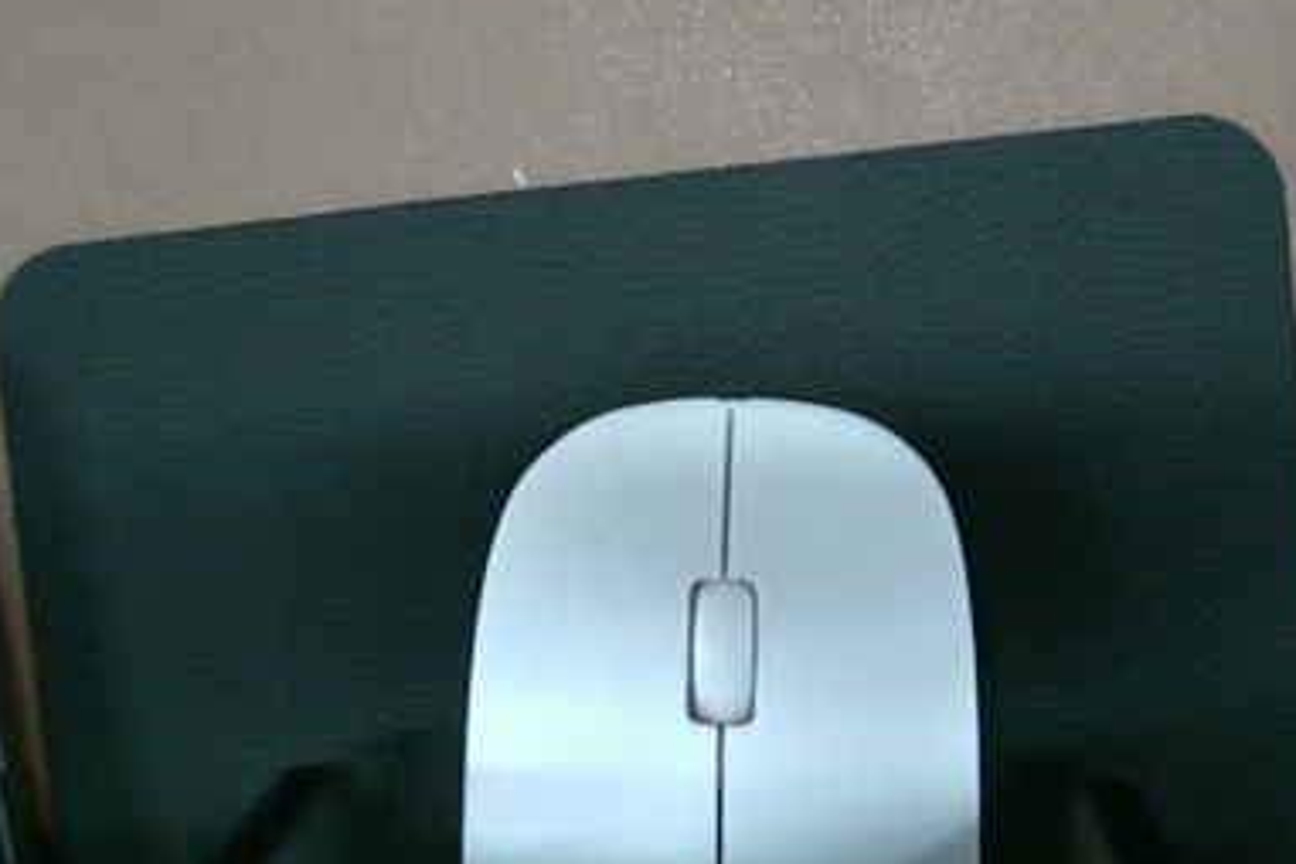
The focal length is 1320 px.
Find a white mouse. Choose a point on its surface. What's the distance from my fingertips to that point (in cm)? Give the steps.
Where the fingertips would meet: pixel (713, 812), depth ≈ 16.4 cm
White mouse: pixel (722, 801), depth ≈ 14.1 cm
Ahead = object depth − fingertip depth = 14.1 − 16.4 = -2.3 cm
Right of the fingertips ≈ 0.2 cm
Down from the fingertips ≈ -1.0 cm
Distance = √(ahead² + right² + down²) = √((-2.3)² + 0.2² + (-1.0)²) = 2.5 cm
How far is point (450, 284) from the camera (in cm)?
16.3
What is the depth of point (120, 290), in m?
0.16
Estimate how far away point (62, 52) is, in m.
0.16
